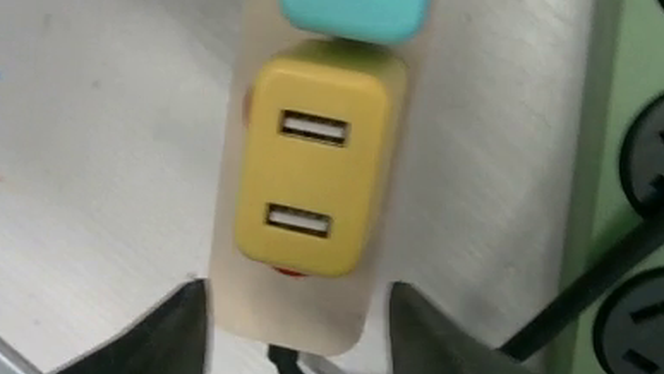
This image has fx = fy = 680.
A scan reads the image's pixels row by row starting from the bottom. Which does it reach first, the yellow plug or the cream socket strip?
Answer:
The cream socket strip.
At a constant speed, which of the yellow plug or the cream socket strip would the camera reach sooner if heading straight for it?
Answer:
The yellow plug.
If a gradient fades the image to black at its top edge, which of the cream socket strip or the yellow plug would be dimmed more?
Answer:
The yellow plug.
